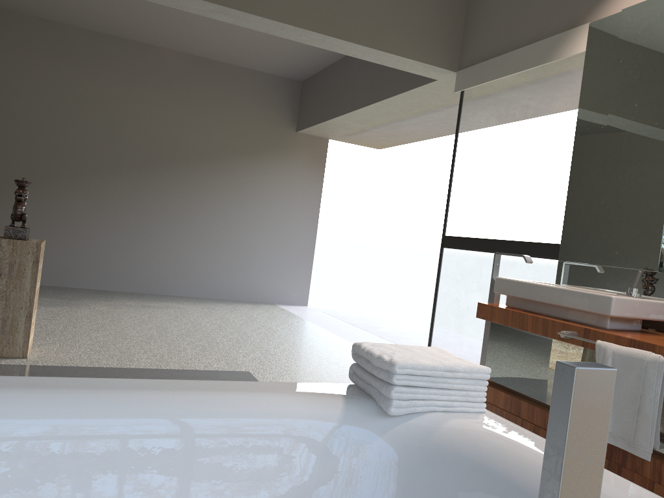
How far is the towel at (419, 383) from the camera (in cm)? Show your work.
Edges: (349, 374), (488, 383)
True size ≈ 41.4 cm
Size in pixels = √((488 − 349)² + (383 − 374)²) = 139 px
Focal length ≈ 580 px
Depth = focal length × true size / size in pixels = 580 × 41.4 / 139 = 172.7 cm
